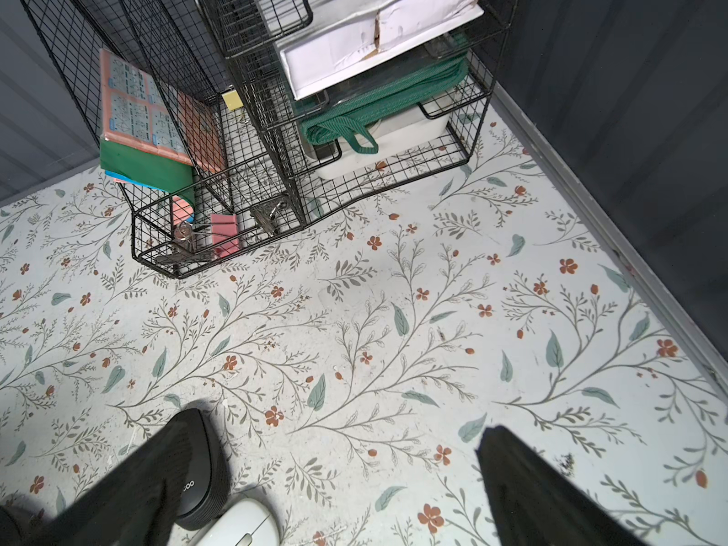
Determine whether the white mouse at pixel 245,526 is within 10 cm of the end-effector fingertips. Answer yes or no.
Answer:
No.
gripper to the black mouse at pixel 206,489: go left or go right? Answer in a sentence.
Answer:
To grasp the black mouse at pixel 206,489, the jaws have to slide left.
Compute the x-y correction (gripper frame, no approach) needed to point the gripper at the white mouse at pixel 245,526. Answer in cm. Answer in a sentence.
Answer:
Aligning the claw with the white mouse at pixel 245,526 in the end effector's frame takes 8.3 cm left and 22.3 cm down.
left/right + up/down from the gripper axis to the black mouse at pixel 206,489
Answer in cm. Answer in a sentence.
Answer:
The in-plane displacement from the gripper axis to the black mouse at pixel 206,489 amounts to 12.3 cm left and 20.9 cm down.
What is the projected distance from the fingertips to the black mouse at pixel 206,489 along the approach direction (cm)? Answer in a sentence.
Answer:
Along where the gripper points, the separation between its tips and the black mouse at pixel 206,489 is 10.3 cm.
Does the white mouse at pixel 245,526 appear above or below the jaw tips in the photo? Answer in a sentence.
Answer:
The white mouse at pixel 245,526 appears below the jaw tips in the photo.
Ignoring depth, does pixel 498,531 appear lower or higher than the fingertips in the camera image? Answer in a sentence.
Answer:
Pixel 498,531 is lower in the camera image.
